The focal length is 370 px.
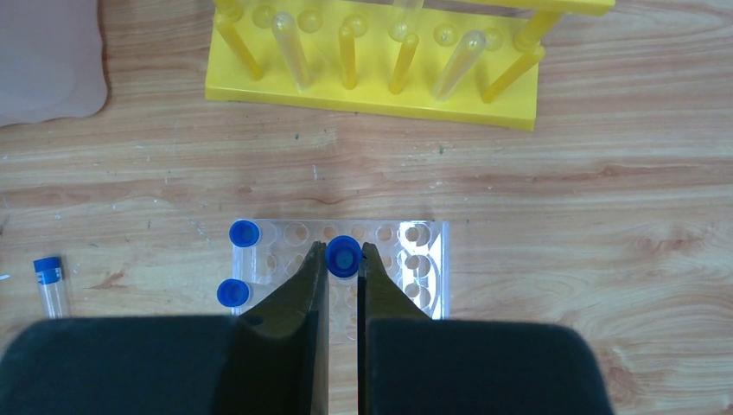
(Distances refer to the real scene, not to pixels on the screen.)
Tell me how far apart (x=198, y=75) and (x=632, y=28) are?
323 millimetres

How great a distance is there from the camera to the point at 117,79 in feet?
0.872

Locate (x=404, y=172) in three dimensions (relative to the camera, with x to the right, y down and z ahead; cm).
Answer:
(2.9, -2.3, 26.5)

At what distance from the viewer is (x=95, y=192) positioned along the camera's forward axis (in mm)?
260

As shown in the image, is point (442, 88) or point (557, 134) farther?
point (557, 134)

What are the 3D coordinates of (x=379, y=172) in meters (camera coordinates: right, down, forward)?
(0.012, -0.023, 0.265)

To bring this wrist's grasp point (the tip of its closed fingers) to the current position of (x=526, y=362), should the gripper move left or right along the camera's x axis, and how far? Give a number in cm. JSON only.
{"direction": "right", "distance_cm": 2.0}

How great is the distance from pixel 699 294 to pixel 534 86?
0.623ft

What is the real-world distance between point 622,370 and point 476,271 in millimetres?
123

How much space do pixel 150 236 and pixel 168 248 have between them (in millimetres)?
15

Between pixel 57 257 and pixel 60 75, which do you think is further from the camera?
pixel 57 257

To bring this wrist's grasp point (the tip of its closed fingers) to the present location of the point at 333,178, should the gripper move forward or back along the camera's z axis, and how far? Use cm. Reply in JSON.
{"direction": "forward", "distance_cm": 11.5}

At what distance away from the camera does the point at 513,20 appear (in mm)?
262

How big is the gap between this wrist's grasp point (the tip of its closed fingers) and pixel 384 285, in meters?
0.052

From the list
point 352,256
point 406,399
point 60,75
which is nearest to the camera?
point 406,399

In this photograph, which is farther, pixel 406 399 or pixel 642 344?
pixel 642 344

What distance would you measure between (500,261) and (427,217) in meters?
0.060

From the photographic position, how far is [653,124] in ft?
0.887

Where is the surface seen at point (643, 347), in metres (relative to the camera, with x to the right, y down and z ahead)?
(0.198, 0.100, 0.259)

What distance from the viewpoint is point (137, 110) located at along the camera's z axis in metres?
0.265

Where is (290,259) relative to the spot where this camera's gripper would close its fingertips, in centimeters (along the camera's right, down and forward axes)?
(-4.3, 1.7, 10.1)

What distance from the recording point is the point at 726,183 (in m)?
0.268

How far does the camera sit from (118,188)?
26.1 cm

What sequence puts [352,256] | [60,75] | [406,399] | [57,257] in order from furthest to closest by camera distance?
1. [57,257]
2. [60,75]
3. [352,256]
4. [406,399]

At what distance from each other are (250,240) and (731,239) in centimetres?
33.1

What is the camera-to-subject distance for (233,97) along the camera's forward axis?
0.855 ft

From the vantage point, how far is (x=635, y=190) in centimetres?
26.7
